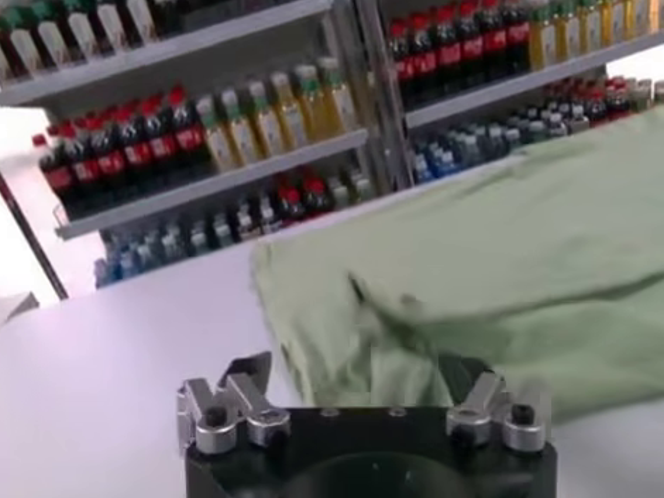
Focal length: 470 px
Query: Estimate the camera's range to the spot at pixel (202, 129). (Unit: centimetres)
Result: 125.9 centimetres.
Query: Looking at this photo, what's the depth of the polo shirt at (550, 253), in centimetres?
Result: 35.3 centimetres.
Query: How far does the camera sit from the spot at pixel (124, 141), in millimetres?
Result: 1221 millimetres.
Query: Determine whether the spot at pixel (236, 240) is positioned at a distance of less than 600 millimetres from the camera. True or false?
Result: False.
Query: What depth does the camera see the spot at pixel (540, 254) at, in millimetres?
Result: 357 millimetres.
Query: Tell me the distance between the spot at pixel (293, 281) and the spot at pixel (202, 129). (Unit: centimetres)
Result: 96.7 centimetres.
